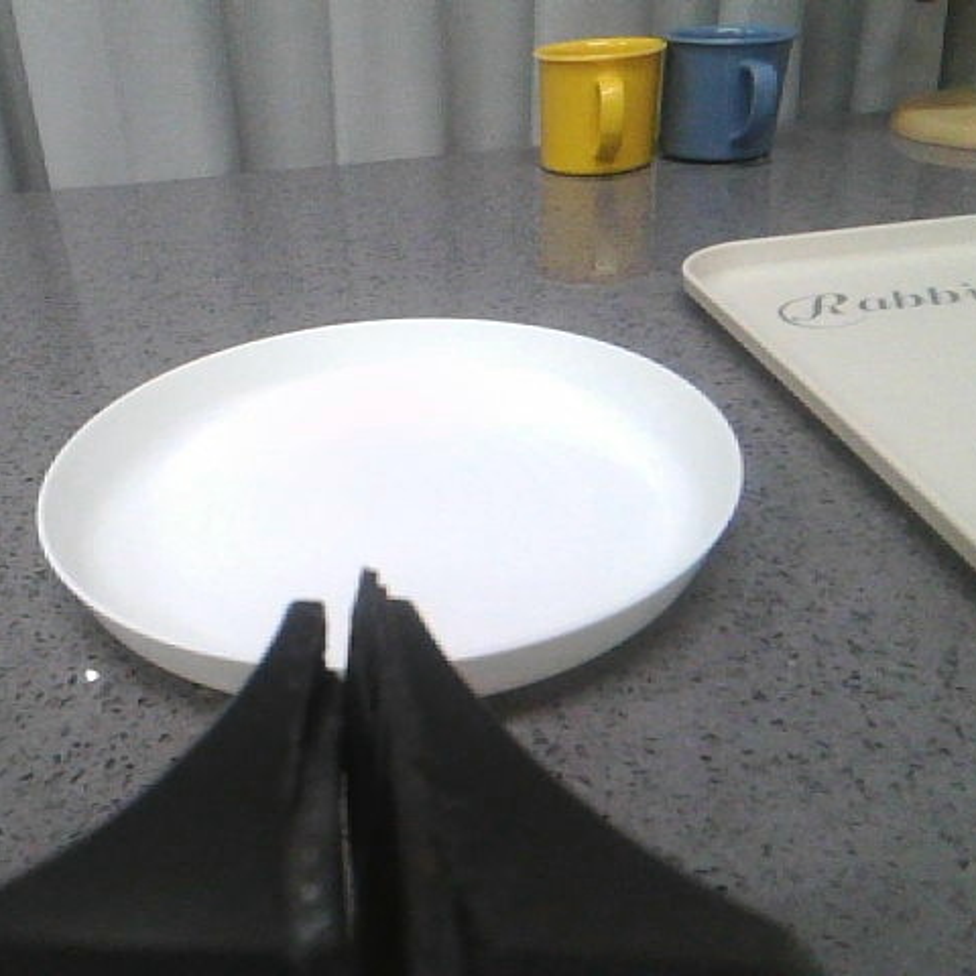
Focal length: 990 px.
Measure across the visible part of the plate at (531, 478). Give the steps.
Real span ≈ 17.1 cm
Edges: (39, 502), (733, 508)
Span in the image = √((733 - 39)² + (508 - 502)²) = 694 px
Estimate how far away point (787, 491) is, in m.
0.27
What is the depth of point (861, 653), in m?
0.21
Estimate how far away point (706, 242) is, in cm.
47.0
